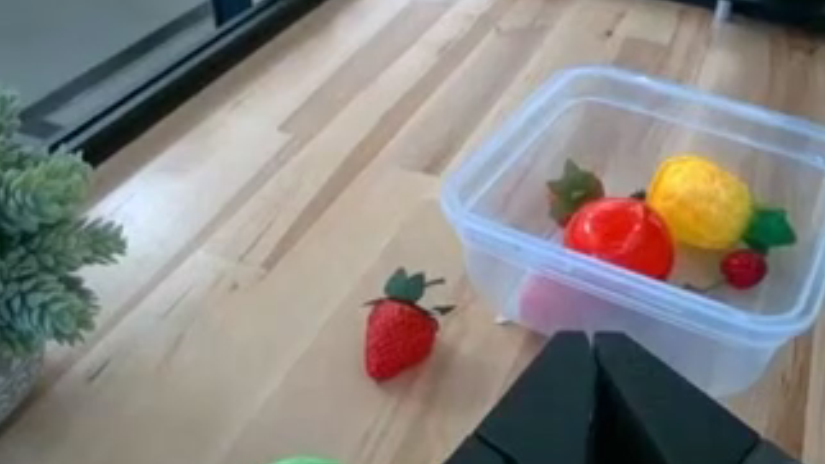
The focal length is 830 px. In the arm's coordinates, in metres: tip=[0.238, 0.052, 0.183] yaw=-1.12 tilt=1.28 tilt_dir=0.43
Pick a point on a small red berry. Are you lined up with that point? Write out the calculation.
Small red berry: pixel (741, 262)
Spot straight below the gripper: below the picture
Gap right in the picture ~ 0.109 m
Gap up in the picture ~ 0.254 m
Picture right, in the arm's axes = (cos(yaw), sin(yaw)) = (cos(-1.12), sin(-1.12)) = (0.436, -0.900)
Picture up, in the arm's axes = (-sin(yaw), cos(yaw)) = (0.900, 0.436)
Move = gap right * picture right + gap up * picture up = 0.109 * (0.436, -0.900) + 0.254 * (0.900, 0.436) = (0.276, 0.013) m
New position = tip + move = (0.238, 0.052) + (0.276, 0.013) = (0.514, 0.065) m
Distance to move = sqrt(0.276**2 + 0.013**2) = 0.276 m
Lined up (within 0.02 m)? 0.276 >= 0.02, so no
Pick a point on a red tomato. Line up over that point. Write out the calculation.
Red tomato: pixel (616, 232)
Spot straight below the gripper: below the picture
Gap right in the picture ~ 0.039 m
Gap up in the picture ~ 0.237 m
Picture right, in the arm's axes = (cos(yaw), sin(yaw)) = (cos(-1.12), sin(-1.12)) = (0.436, -0.900)
Picture up, in the arm's axes = (-sin(yaw), cos(yaw)) = (0.900, 0.436)
Move = gap right * picture right + gap up * picture up = 0.039 * (0.436, -0.900) + 0.237 * (0.900, 0.436) = (0.230, 0.068) m
New position = tip + move = (0.238, 0.052) + (0.230, 0.068) = (0.468, 0.120) m
Distance to move = sqrt(0.230**2 + 0.068**2) = 0.240 m
Lined up to begin with (within 0.02 m)? 0.240 >= 0.02, so no
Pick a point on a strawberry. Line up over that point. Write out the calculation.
Strawberry: pixel (400, 337)
Spot straight below the gripper: below the picture
Gap right in the picture ~ -0.056 m
Gap up in the picture ~ 0.188 m
Picture right, in the arm's axes = (cos(yaw), sin(yaw)) = (cos(-1.12), sin(-1.12)) = (0.436, -0.900)
Picture up, in the arm's axes = (-sin(yaw), cos(yaw)) = (0.900, 0.436)
Move = gap right * picture right + gap up * picture up = -0.056 * (0.436, -0.900) + 0.188 * (0.900, 0.436) = (0.145, 0.132) m
New position = tip + move = (0.238, 0.052) + (0.145, 0.132) = (0.383, 0.184) m
Distance to move = sqrt(0.145**2 + 0.132**2) = 0.196 m
Lined up to begin with (within 0.02 m)? 0.196 >= 0.02, so no
